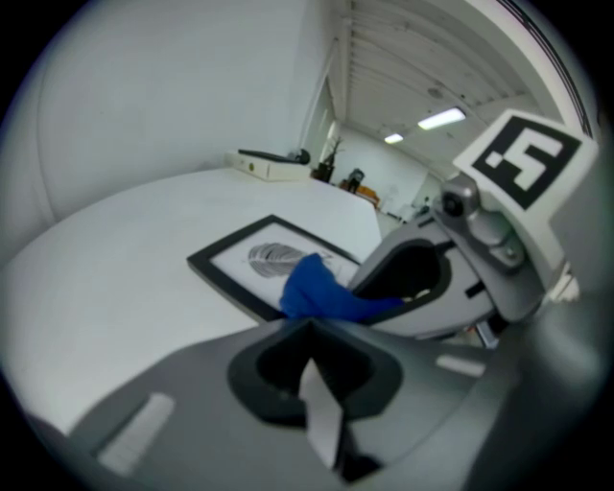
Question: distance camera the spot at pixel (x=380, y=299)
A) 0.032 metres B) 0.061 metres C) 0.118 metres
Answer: C) 0.118 metres

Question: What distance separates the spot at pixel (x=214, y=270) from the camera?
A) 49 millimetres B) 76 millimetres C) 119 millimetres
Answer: C) 119 millimetres

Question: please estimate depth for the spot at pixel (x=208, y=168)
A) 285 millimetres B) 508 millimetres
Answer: B) 508 millimetres

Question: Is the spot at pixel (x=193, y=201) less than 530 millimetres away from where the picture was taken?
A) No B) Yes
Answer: B) Yes

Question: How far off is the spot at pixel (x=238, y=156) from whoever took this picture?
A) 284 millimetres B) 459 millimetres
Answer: B) 459 millimetres

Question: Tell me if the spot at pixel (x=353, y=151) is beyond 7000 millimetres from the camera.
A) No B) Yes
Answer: A) No

